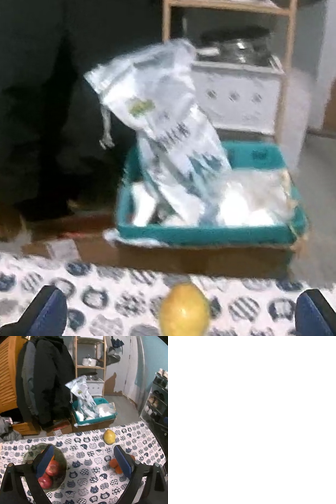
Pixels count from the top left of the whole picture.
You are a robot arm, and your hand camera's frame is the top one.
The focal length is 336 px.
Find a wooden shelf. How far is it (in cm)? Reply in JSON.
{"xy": [231, 6], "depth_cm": 66.1}
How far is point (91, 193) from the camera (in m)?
1.016
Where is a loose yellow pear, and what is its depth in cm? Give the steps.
Pixel: (184, 314)
Edges: (160, 304), (208, 328)
Span in pixels = sqrt((208 - 160)^2 + (328 - 304)^2) = 54 px
Actual span: about 6.4 cm
Distance from the camera = focal length * actual span / span in pixels = 336 * 6.4 / 54 = 39.8 cm
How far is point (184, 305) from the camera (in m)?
0.385
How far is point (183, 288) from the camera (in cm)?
40.3
